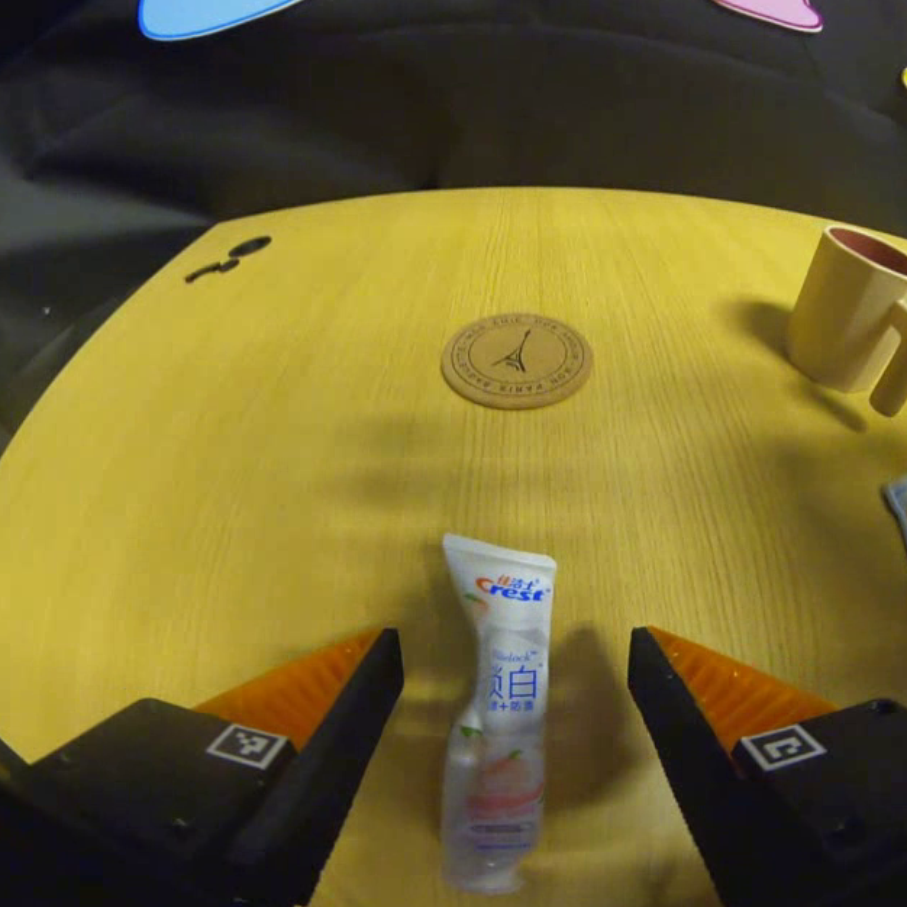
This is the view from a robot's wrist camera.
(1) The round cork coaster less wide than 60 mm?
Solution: No
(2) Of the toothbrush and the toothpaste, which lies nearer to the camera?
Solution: The toothpaste
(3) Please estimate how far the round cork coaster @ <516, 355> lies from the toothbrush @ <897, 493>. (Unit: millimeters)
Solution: About 252 mm
